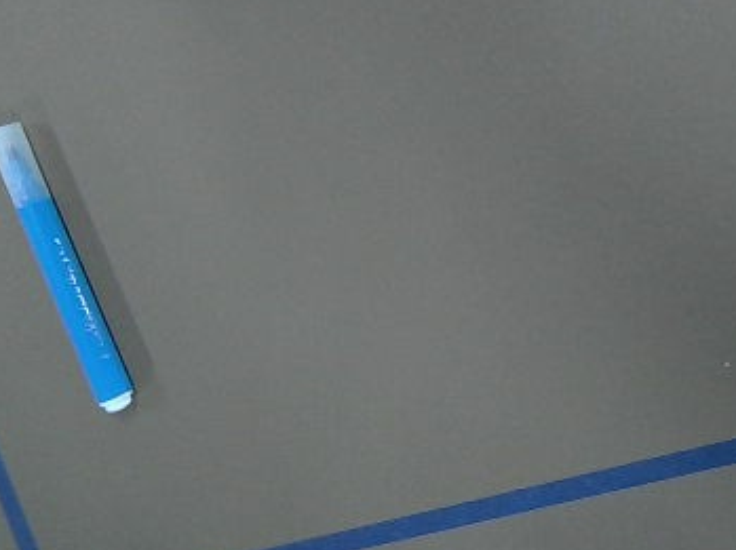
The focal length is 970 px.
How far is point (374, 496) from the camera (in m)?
0.42
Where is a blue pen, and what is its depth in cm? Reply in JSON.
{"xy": [70, 289], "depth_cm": 42.4}
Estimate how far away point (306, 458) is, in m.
0.42
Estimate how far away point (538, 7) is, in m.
0.38
